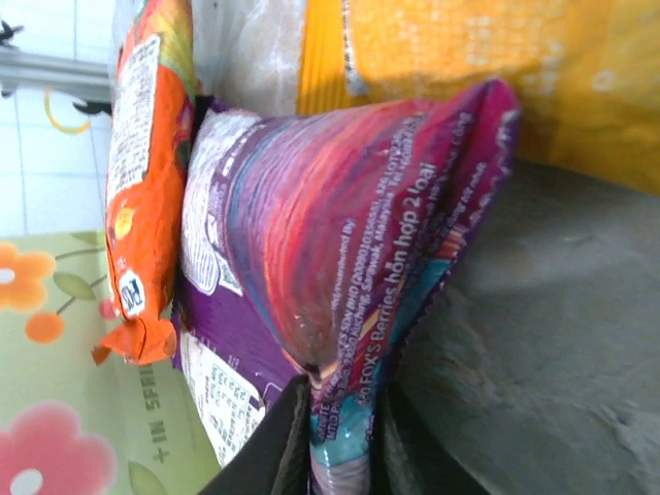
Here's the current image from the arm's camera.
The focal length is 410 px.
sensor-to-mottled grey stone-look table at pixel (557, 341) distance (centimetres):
6.7
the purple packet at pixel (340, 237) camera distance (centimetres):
6.3
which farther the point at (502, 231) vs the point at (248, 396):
point at (248, 396)
